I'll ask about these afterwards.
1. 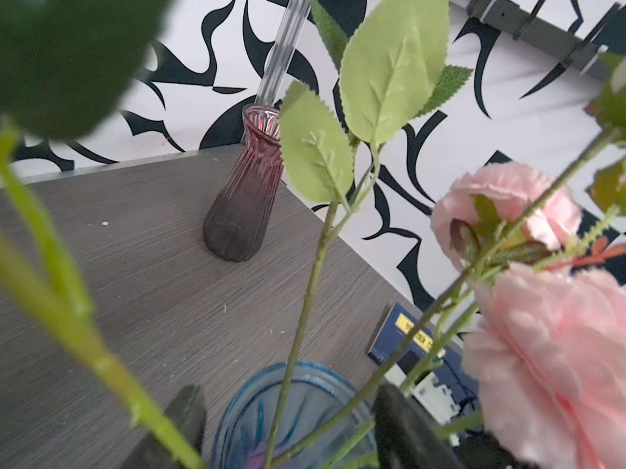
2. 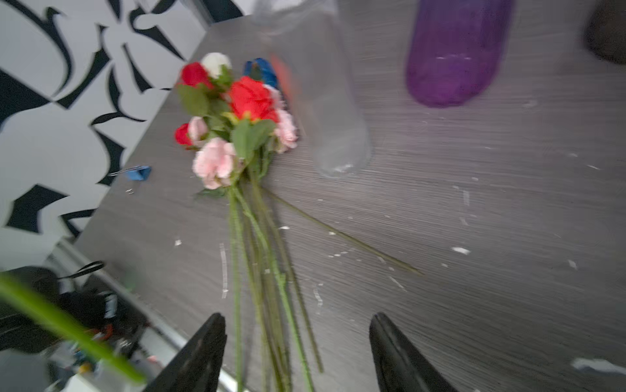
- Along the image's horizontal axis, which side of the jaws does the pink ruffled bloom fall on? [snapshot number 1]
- right
